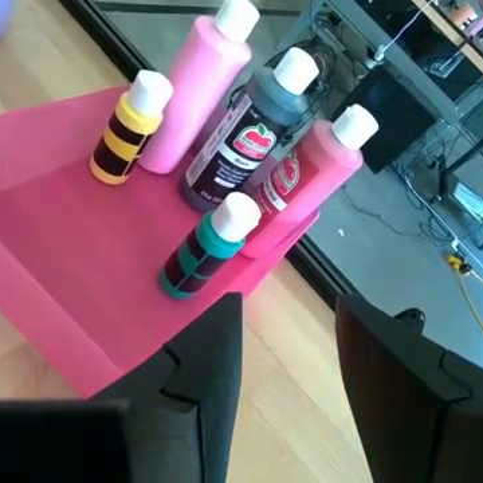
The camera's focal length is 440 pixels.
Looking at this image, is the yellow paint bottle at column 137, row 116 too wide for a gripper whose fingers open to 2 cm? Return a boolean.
true
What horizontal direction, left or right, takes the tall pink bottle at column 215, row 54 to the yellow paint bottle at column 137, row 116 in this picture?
left
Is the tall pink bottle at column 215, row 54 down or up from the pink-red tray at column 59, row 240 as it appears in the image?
up
